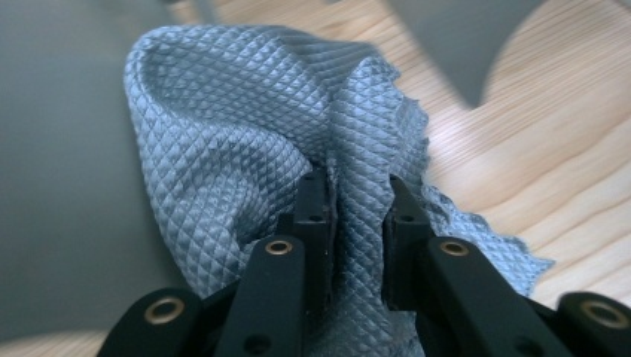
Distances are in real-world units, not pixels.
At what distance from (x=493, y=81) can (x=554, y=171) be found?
1.82 inches

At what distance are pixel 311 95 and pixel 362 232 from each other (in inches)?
1.76

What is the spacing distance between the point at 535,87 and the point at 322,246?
0.409ft

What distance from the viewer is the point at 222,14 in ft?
0.57

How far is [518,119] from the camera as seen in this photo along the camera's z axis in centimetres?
13.1

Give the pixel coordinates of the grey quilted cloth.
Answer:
[246,149]

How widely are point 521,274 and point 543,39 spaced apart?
117mm

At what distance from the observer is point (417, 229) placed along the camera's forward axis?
2.91 inches

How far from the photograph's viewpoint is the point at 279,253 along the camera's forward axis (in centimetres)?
6.7

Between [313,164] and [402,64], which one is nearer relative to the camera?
[313,164]

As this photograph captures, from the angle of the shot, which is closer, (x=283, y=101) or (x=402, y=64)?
(x=283, y=101)

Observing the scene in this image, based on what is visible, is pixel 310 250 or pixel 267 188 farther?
pixel 267 188

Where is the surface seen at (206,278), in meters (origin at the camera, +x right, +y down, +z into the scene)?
(-0.028, 0.025, 0.081)

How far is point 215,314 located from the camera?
0.207 feet

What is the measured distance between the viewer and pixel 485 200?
4.66 inches

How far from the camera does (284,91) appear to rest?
9.8 centimetres

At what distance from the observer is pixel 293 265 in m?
0.06

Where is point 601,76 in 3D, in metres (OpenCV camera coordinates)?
(0.121, -0.044, 0.136)
